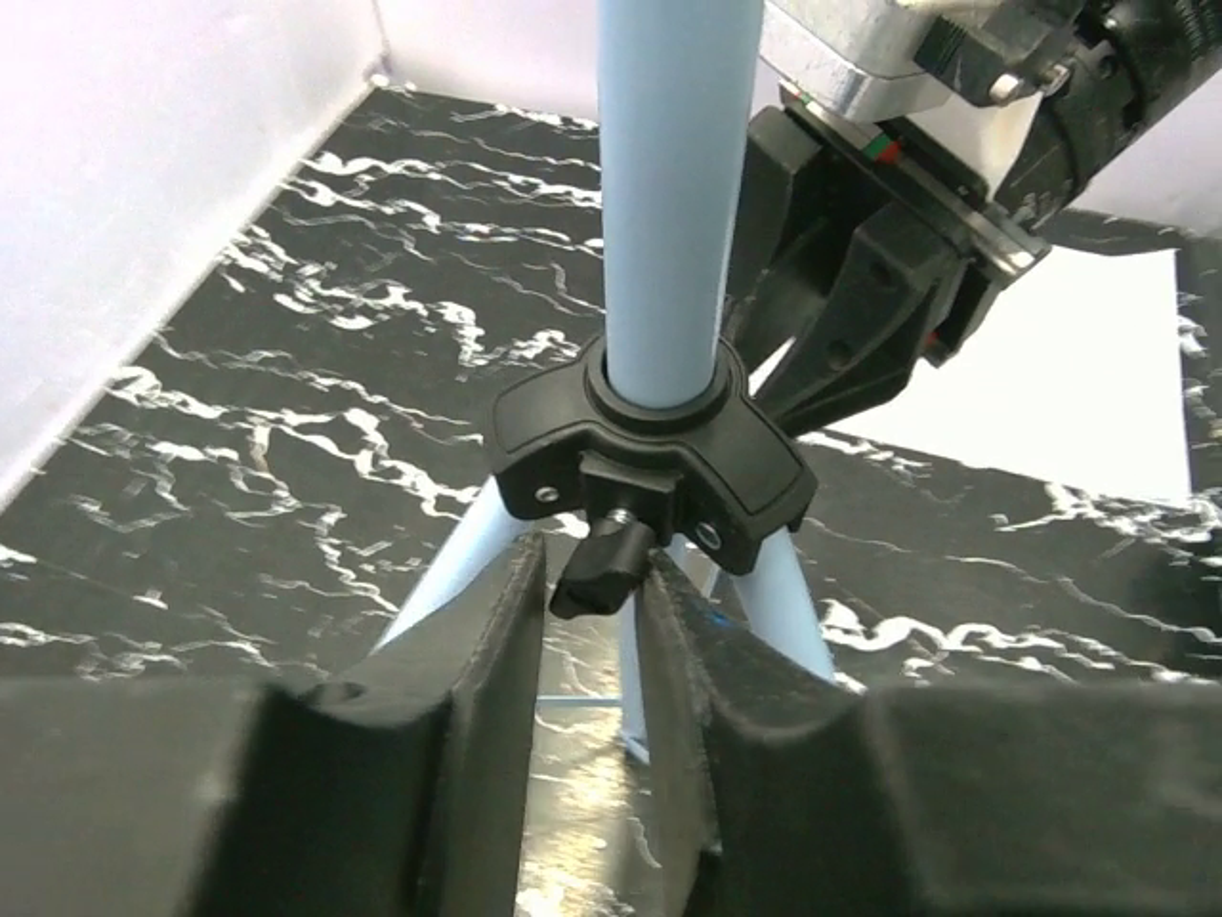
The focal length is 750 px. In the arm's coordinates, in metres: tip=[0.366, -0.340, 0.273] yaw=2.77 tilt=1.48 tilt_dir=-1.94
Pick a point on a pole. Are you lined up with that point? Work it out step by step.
Pole: pixel (667, 193)
Going straight down, the gripper lands at: (587, 555)
Offset right in the picture ≈ 0.013 m
Offset up in the picture ≈ 0.015 m
Picture right, in the arm's axes = (cos(yaw), sin(yaw)) = (cos(2.77), sin(2.77)) = (-0.932, 0.363)
Picture up, in the arm's axes = (-sin(yaw), cos(yaw)) = (-0.363, -0.932)
Move = offset right × picture right + offset up × picture up = 0.013 × (-0.932, 0.363) + 0.015 × (-0.363, -0.932) = (-0.018, -0.009) m
Goal = tip + move = (0.366, -0.340) + (-0.018, -0.009) = (0.348, -0.349) m
Distance to move = √((-0.018)² + (-0.009)²) = 0.02012 m
Lined up (within 0.02 m)? 0.02012 ≥ 0.02, so no
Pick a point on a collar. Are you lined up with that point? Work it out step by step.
Collar: pixel (648, 447)
Going straight down, the gripper lands at: (587, 555)
Offset right in the picture ≈ 0.012 m
Offset up in the picture ≈ 0.006 m
Picture right, in the arm's axes = (cos(yaw), sin(yaw)) = (cos(2.77), sin(2.77)) = (-0.932, 0.363)
Picture up, in the arm's axes = (-sin(yaw), cos(yaw)) = (-0.363, -0.932)
Move = offset right × picture right + offset up × picture up = 0.012 × (-0.932, 0.363) + 0.006 × (-0.363, -0.932) = (-0.013, -0.001) m
Goal = tip + move = (0.366, -0.340) + (-0.013, -0.001) = (0.353, -0.341) m
Distance to move = √((-0.013)² + (-0.001)²) = 0.013 m
Lined up (within 0.02 m)? 0.013 < 0.02, so yes
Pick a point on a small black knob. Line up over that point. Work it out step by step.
Small black knob: pixel (606, 556)
Going straight down, the gripper lands at: (587, 555)
Offset right in the picture ≈ 0.004 m
Offset up in the picture ≈ -0.010 m
Picture right, in the arm's axes = (cos(yaw), sin(yaw)) = (cos(2.77), sin(2.77)) = (-0.932, 0.363)
Picture up, in the arm's axes = (-sin(yaw), cos(yaw)) = (-0.363, -0.932)
Move = offset right × picture right + offset up × picture up = 0.004 × (-0.932, 0.363) + (-0.010) × (-0.363, -0.932) = (0.000, 0.011) m
Goal = tip + move = (0.366, -0.340) + (0.000, 0.011) = (0.366, -0.329) m
Distance to move = √(0.000² + 0.011²) = 0.011 m
Already lined up (within 0.02 m)? 0.011 < 0.02, so yes
